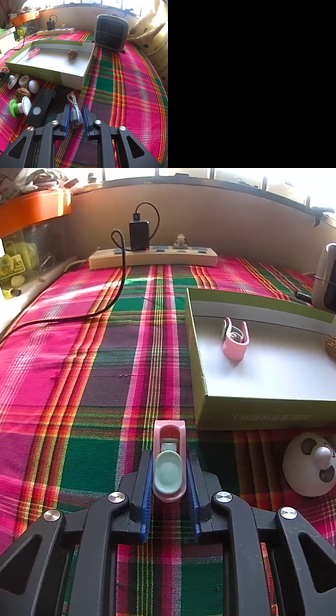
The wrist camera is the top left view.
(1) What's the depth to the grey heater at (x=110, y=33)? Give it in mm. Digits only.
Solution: 222
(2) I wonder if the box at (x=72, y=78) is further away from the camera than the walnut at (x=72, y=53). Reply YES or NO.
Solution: NO
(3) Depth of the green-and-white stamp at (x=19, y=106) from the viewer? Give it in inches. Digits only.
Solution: 3.6
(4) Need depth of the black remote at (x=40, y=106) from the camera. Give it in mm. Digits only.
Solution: 101
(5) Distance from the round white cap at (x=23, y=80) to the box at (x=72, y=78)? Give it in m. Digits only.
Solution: 0.102
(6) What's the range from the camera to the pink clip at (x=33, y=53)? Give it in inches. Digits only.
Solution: 8.4
